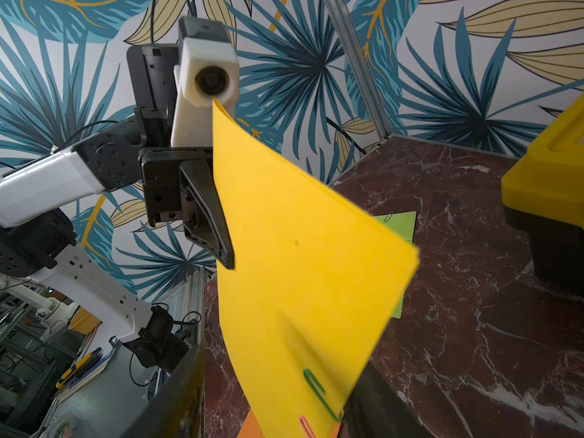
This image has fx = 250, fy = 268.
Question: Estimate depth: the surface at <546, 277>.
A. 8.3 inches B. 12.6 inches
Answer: B.

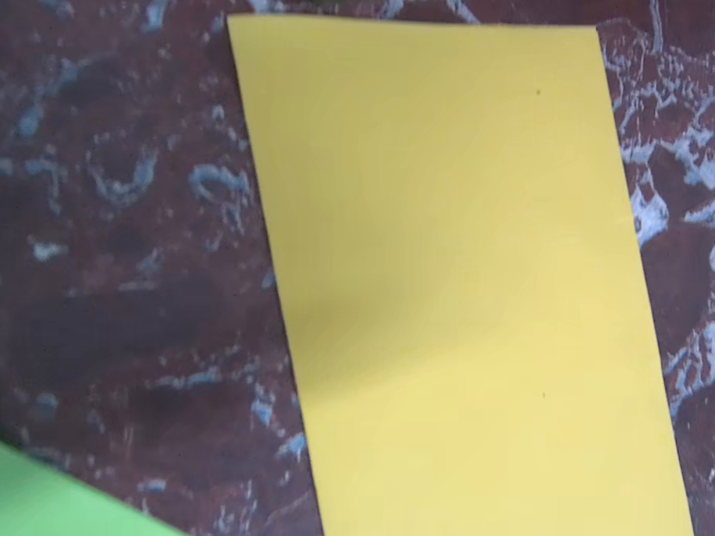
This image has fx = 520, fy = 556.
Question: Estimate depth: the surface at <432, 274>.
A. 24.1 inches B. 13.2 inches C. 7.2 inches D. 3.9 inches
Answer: C.

